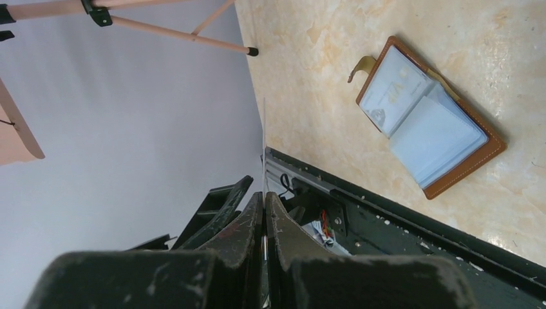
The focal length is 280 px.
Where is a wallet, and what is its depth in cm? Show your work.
Position in the image: (444, 140)
Endpoints: (379, 55), (469, 174)
Apparent span = √((469 − 379)² + (174 − 55)²) = 149 px
Actual span ≈ 15.7 cm
Distance from the camera = focal length × actual span / apparent span = 280 × 15.7 / 149 = 29.5 cm
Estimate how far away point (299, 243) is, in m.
0.078
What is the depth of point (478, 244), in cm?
29.1
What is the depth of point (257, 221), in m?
0.098
